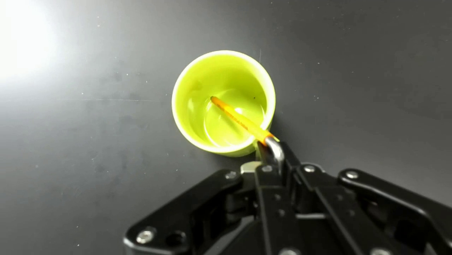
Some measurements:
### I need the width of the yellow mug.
about 0.085m

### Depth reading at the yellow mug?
about 0.239m

